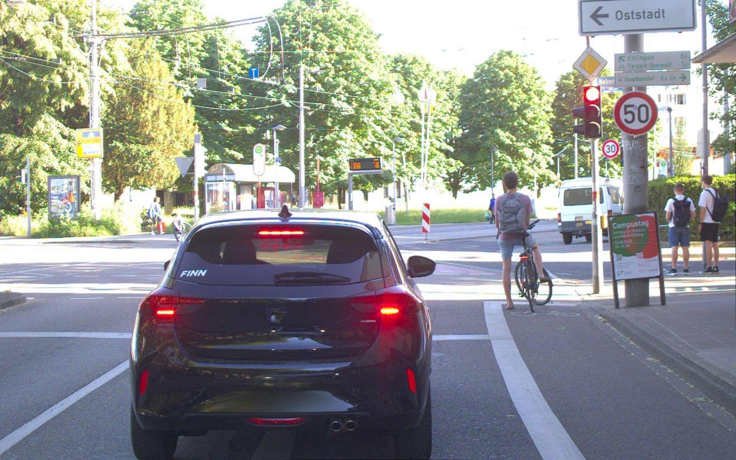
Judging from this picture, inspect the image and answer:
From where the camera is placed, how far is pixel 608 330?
1526 centimetres

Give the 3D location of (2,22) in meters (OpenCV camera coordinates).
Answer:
(-15.63, -8.67, 56.64)

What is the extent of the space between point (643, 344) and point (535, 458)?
20.7ft

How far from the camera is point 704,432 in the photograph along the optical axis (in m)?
8.57

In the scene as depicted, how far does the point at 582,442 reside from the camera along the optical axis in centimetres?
821

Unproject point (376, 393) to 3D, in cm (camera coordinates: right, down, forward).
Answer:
(6, 88, 694)

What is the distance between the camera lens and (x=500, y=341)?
1405 cm

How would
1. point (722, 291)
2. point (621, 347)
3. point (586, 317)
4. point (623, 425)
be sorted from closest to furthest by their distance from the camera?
point (623, 425)
point (621, 347)
point (586, 317)
point (722, 291)

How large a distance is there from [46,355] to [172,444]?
5.77 meters

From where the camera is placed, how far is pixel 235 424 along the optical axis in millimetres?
6886

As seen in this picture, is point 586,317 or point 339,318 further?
point 586,317

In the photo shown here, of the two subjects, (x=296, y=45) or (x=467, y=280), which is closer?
(x=467, y=280)

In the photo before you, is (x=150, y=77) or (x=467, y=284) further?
(x=150, y=77)

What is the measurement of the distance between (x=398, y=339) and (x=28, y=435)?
2777 millimetres

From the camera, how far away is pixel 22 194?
60648 mm

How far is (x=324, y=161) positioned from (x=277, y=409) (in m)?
69.2

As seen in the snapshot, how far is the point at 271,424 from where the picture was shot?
6.82m

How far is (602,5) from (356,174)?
5863 centimetres

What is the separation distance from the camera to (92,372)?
1148 cm

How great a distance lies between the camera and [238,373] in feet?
23.0

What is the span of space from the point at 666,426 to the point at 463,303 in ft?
32.7

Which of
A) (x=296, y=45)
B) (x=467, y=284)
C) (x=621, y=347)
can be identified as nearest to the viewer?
(x=621, y=347)

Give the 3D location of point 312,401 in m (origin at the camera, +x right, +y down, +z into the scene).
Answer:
(-0.28, 0.92, 6.91)
